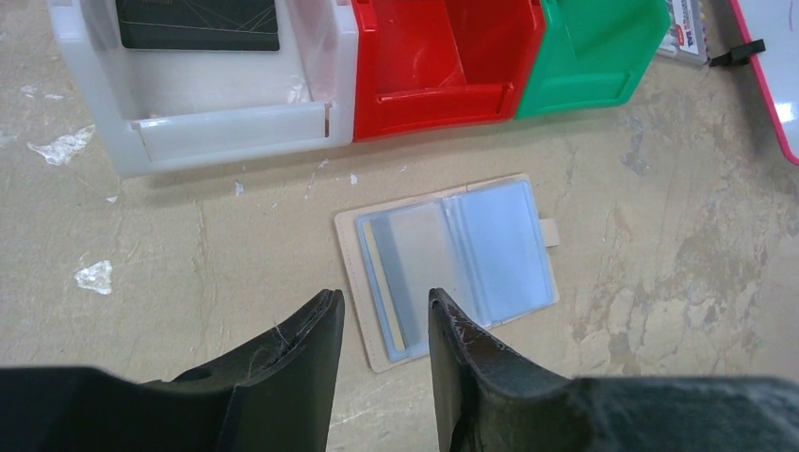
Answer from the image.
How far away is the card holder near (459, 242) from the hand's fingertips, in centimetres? 14.6 centimetres
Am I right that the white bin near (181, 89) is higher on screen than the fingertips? Yes
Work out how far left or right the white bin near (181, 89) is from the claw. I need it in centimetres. Left by 12.2 centimetres
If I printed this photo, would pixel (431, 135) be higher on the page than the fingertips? Yes
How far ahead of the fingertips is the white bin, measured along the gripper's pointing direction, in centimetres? 13.5 centimetres
